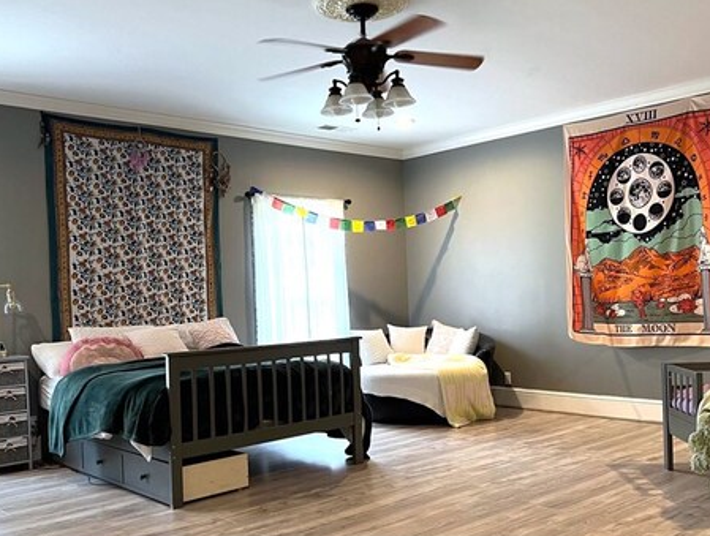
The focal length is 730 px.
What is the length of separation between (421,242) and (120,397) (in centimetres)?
424

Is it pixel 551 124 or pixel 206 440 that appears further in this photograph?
pixel 551 124

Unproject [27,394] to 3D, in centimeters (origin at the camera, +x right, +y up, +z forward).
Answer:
(-221, -86, 496)

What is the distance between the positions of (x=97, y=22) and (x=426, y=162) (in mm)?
4251

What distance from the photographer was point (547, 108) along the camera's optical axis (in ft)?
20.4

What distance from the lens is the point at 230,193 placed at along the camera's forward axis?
653cm

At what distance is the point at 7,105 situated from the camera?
17.5 ft

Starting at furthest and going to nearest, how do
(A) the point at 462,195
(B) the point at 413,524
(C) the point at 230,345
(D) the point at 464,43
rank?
(A) the point at 462,195 > (C) the point at 230,345 > (D) the point at 464,43 > (B) the point at 413,524

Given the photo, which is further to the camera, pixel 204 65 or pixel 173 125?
pixel 173 125

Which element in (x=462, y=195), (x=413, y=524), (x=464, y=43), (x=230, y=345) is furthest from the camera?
(x=462, y=195)

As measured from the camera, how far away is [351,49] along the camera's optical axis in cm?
373

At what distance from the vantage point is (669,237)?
5695 millimetres

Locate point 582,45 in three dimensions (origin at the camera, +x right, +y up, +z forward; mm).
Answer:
(1421, 1387, 4604)

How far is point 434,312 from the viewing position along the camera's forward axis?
7.58m

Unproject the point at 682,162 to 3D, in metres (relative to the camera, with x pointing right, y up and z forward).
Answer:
(2.52, 0.81, 5.63)

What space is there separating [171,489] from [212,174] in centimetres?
320

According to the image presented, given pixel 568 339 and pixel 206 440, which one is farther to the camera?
pixel 568 339

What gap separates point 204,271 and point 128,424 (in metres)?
2.44

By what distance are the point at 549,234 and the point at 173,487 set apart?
4.08 m

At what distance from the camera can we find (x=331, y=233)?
7.17 metres

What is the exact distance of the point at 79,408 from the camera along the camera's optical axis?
4.48 metres

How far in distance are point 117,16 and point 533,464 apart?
3.57m

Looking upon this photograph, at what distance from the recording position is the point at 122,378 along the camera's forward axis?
4.37m
